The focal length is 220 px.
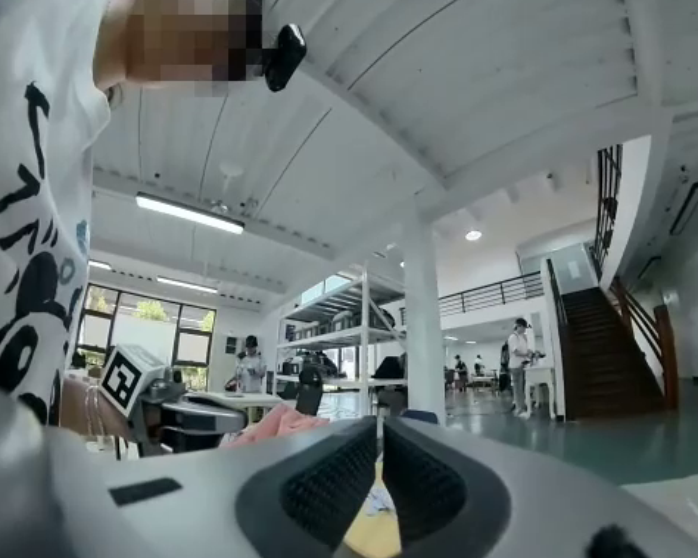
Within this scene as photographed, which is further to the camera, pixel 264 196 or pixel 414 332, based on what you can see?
pixel 264 196

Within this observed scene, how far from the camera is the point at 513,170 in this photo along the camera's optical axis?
1.49 m

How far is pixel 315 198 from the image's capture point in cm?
250.0

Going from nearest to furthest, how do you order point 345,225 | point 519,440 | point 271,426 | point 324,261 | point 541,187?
point 271,426
point 519,440
point 345,225
point 324,261
point 541,187

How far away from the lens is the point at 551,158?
1271 millimetres

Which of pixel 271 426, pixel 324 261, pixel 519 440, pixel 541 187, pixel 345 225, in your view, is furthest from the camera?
pixel 541 187

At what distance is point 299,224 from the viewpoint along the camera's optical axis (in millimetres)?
2949

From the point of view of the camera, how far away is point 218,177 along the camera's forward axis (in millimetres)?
2177

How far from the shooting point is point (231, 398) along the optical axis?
218.0 centimetres

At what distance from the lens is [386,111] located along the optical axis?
151.6cm

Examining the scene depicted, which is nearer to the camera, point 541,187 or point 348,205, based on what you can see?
point 348,205

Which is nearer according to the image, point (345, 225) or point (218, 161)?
point (218, 161)

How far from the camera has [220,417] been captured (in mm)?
220

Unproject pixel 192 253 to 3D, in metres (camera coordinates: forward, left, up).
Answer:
(3.678, 2.818, 0.503)

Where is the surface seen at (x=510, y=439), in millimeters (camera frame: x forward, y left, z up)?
(1729, -1817, -1822)

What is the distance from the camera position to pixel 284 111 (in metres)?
1.56

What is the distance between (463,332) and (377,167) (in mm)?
6792

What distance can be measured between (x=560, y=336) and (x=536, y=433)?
4.347ft

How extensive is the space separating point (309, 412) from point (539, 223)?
7972 millimetres

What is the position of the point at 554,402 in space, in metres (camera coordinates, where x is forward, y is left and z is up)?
(2.004, -2.844, -1.675)

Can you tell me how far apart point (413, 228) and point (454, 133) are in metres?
0.96

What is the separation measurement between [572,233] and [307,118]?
7.89m

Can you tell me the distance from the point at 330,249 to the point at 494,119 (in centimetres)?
262.9
